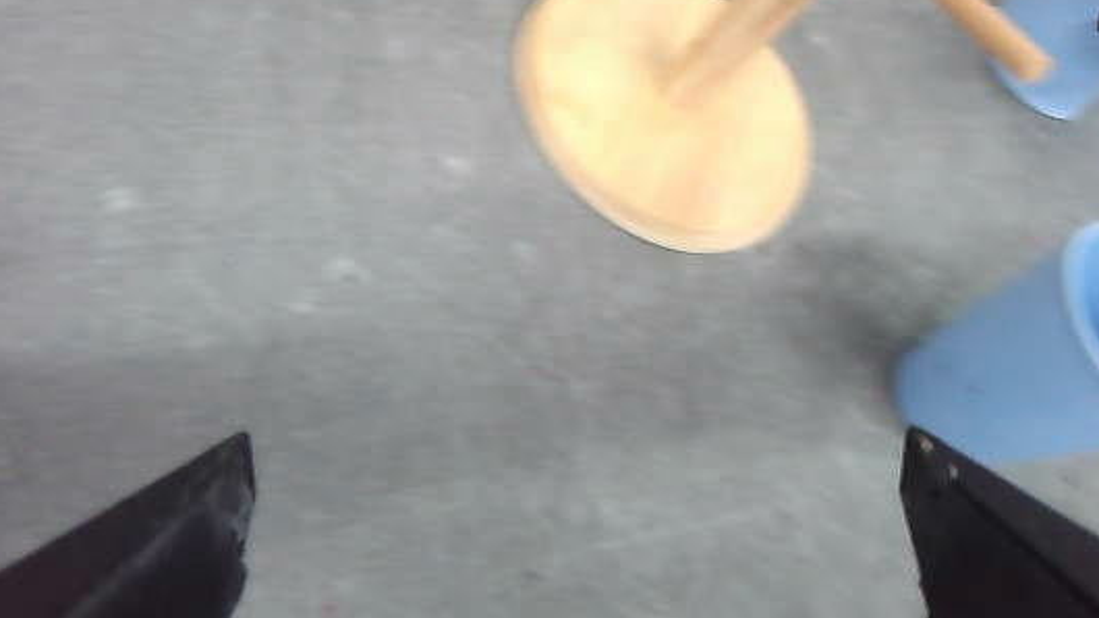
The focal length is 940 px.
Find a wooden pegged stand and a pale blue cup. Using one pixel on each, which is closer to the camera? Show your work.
Wooden pegged stand: at (666, 110), depth ~ 42.9 cm
Pale blue cup: at (1089, 355), depth ~ 33.3 cm
Compare the depths: 33.3 < 42.9
Closer to the camera: pale blue cup
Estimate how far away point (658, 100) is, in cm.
42.9
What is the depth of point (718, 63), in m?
0.407
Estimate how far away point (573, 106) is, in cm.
41.0
